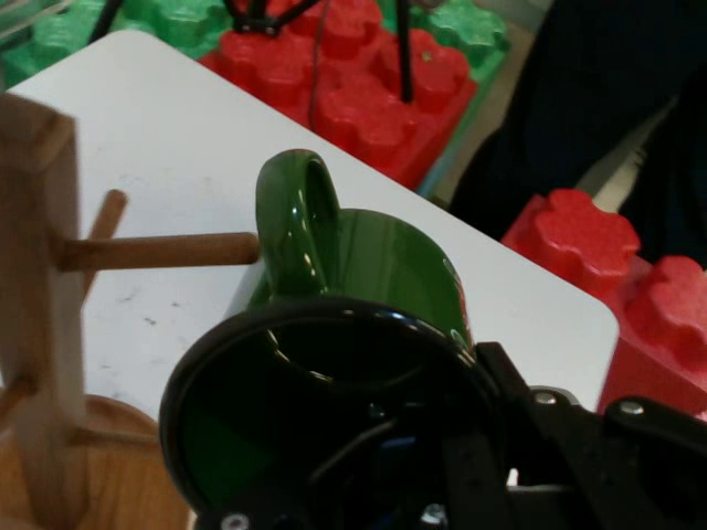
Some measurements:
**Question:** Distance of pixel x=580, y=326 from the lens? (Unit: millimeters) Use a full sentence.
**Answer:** Pixel x=580, y=326 is at a depth of 626 mm.

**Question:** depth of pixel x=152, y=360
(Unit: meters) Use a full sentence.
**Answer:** The camera sees pixel x=152, y=360 at a depth of 0.482 m.

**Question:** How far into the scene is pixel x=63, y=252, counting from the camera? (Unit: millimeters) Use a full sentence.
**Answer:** Looking through the camera, pixel x=63, y=252 is about 206 mm away.

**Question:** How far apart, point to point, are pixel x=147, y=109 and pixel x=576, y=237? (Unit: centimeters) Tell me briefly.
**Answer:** Straight-line distance, pixel x=147, y=109 to pixel x=576, y=237: 47.9 cm.

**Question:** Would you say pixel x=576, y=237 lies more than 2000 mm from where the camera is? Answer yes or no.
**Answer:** no

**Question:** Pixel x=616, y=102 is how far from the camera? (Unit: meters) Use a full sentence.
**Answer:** The depth of pixel x=616, y=102 is 0.766 m.

